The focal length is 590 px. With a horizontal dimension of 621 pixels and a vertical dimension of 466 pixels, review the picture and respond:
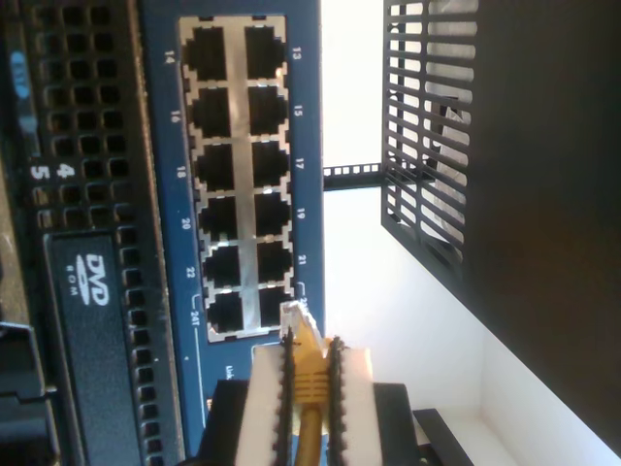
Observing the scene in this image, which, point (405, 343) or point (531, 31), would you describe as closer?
point (531, 31)

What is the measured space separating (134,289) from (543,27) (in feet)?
0.92

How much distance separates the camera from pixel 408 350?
9.410 ft

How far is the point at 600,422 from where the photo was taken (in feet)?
1.05

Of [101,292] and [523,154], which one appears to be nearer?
[101,292]

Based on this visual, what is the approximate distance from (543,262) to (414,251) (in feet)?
0.75

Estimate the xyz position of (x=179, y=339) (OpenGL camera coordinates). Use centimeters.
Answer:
(-4.0, -3.2, -17.3)

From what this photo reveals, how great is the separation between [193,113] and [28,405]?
0.291ft

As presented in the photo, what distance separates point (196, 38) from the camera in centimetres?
15.1

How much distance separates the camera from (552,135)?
13.17 inches

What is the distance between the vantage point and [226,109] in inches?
6.24

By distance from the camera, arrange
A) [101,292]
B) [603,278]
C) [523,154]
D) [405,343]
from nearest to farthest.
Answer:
[101,292] → [603,278] → [523,154] → [405,343]

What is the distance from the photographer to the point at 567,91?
318 millimetres

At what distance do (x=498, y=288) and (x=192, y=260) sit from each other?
29.7 centimetres

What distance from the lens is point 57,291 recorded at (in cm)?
15.0

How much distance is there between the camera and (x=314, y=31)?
0.515 ft

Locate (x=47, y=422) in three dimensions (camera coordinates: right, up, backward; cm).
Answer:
(-7.3, -5.2, -16.0)
